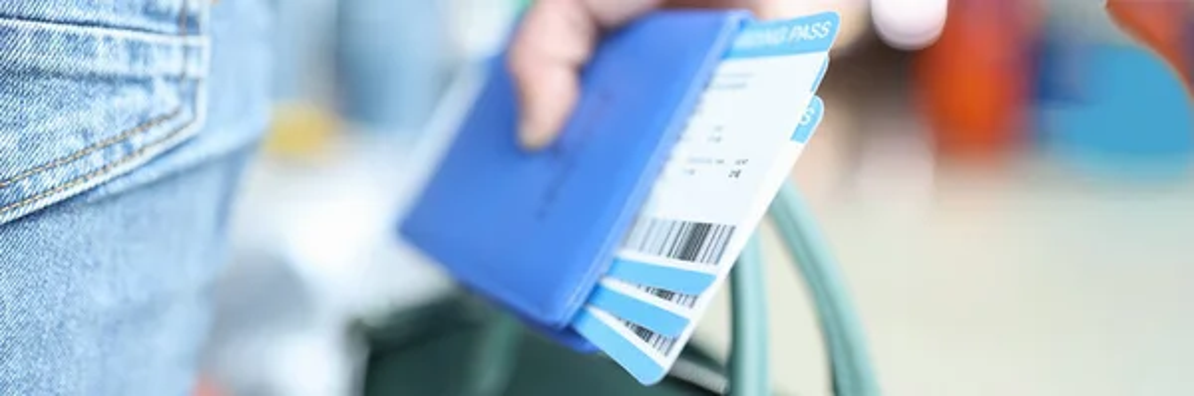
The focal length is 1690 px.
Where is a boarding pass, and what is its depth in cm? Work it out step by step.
Position in the image: (709, 192)
Endpoints: (617, 359), (812, 16)
Size in the image = √((812 - 617)² + (359 - 16)²) = 395 px
Actual size ≈ 13.2 cm
Distance = focal length × actual size / size in the image = 1690 × 13.2 / 395 = 56.5 cm
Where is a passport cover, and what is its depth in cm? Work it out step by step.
Position in the image: (572, 178)
Endpoints: (460, 281), (719, 10)
Size in the image = √((719 - 460)² + (281 - 10)²) = 375 px
Actual size ≈ 14.3 cm
Distance = focal length × actual size / size in the image = 1690 × 14.3 / 375 = 64.4 cm
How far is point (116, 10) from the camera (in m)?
0.543
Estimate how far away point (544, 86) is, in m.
0.683
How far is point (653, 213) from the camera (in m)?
0.593
